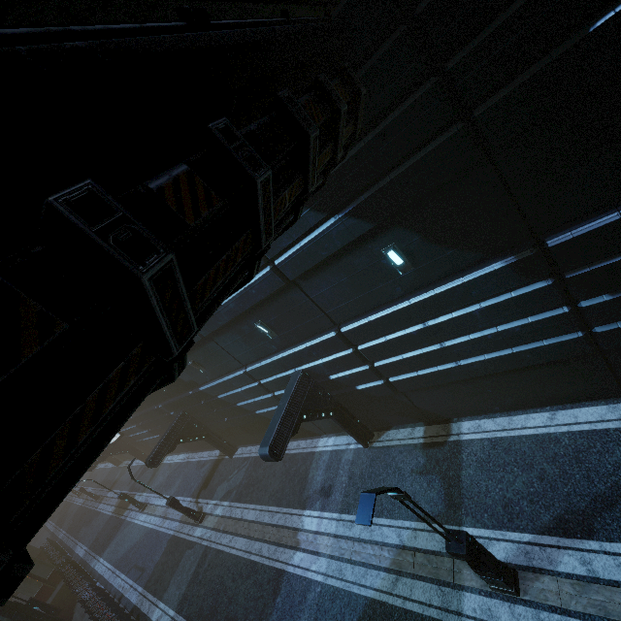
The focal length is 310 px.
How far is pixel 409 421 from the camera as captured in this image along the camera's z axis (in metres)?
13.2

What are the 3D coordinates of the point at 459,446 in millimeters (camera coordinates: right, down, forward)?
(5355, 4902, 11164)

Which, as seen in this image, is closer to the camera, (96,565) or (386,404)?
(386,404)

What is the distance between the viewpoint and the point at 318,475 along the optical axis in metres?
15.0

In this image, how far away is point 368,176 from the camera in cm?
688

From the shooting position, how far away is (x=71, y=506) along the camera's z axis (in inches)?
1730

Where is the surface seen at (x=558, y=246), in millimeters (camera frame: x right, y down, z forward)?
(5249, -1346, 6574)

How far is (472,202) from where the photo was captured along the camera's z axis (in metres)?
6.75

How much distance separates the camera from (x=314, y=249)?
866 cm

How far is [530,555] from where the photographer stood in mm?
7918

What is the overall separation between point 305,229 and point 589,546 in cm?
1030

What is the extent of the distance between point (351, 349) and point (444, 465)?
5.28 meters

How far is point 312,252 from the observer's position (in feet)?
28.7

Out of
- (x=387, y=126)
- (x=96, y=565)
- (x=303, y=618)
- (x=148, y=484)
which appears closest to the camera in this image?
(x=387, y=126)

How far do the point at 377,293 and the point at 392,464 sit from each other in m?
7.64

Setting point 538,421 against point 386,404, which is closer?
point 538,421

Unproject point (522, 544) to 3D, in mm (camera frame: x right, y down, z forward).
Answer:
(5569, 6155, 8156)

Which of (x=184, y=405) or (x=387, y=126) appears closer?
(x=387, y=126)

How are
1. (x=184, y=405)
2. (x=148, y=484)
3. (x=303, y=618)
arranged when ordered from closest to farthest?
(x=303, y=618), (x=184, y=405), (x=148, y=484)

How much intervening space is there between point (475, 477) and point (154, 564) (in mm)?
20589

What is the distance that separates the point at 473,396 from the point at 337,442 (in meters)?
7.45

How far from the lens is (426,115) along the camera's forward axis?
582 centimetres

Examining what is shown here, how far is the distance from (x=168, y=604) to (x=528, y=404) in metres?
19.7
